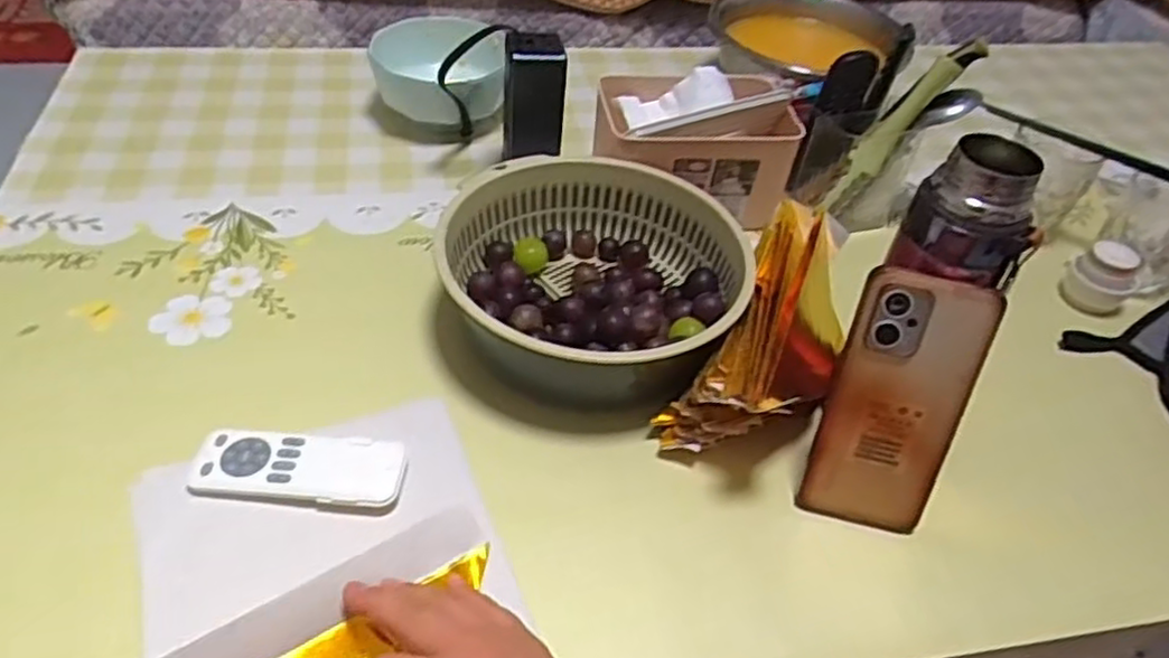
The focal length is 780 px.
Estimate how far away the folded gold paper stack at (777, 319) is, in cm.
54.8
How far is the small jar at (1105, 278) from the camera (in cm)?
66.8
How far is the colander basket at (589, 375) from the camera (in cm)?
59.1
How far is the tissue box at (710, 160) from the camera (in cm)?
70.4
